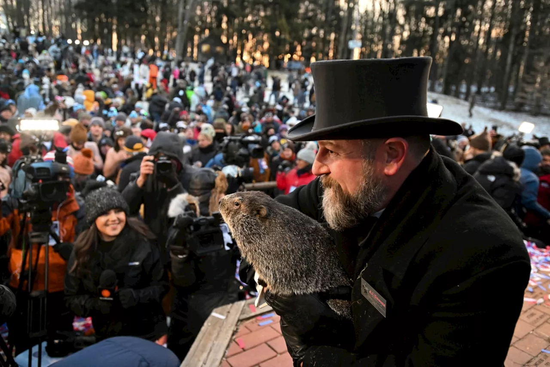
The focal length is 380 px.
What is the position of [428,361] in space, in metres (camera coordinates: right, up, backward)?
(0.52, -0.60, -1.29)

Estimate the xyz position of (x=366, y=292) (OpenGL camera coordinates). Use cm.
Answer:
(36, -43, -148)

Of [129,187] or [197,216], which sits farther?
[129,187]

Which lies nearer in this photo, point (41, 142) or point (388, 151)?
point (388, 151)

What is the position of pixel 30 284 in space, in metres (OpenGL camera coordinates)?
(-1.92, -0.79, -2.98)

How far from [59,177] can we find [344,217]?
9.10 ft

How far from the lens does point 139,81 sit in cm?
2378

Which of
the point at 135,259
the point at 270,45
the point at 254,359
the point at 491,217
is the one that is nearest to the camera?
the point at 491,217

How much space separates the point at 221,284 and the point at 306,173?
103 inches

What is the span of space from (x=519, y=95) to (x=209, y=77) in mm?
26859

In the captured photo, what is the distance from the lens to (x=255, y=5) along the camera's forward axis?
1826 inches

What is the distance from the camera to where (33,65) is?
21.5 meters

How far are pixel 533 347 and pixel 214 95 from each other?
2154 centimetres

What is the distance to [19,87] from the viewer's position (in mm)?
15328

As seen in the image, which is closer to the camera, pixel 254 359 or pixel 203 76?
pixel 254 359

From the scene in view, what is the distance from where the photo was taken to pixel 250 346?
2.85 metres

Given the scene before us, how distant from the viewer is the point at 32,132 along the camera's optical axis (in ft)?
18.3

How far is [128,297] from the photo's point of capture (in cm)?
330

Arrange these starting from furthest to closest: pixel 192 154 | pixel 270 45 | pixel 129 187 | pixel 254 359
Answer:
pixel 270 45 > pixel 192 154 > pixel 129 187 > pixel 254 359

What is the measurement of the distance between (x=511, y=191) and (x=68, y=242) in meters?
5.66

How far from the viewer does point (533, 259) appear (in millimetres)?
4582

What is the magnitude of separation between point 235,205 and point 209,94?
931 inches

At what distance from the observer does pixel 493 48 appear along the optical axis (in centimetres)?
4106
